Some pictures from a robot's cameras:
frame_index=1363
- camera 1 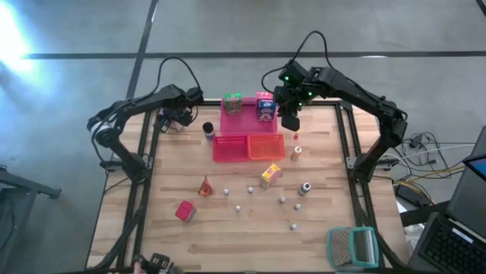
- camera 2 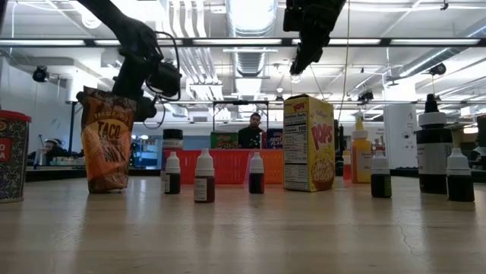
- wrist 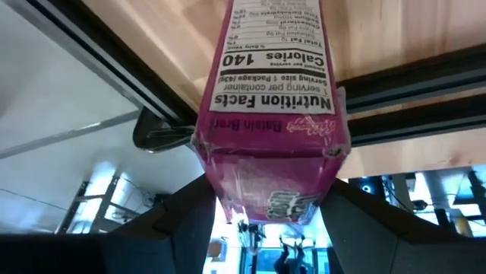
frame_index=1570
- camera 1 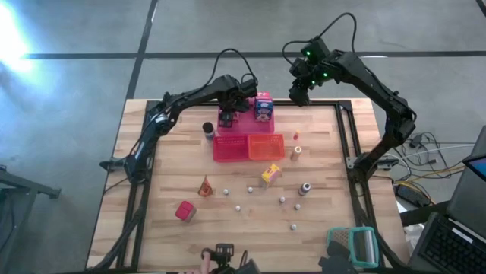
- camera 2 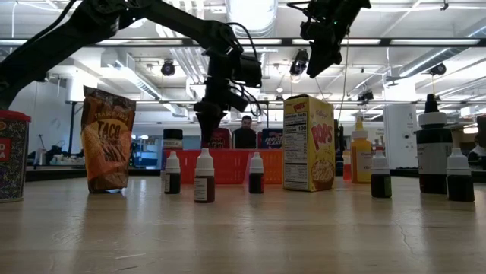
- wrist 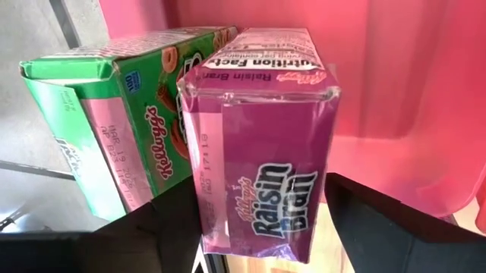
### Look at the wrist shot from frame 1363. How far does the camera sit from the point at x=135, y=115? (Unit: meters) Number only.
1.7

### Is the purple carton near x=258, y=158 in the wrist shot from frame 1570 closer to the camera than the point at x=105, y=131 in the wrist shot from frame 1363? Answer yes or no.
yes

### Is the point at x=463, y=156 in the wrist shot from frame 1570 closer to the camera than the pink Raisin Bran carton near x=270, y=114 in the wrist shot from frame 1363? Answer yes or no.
no

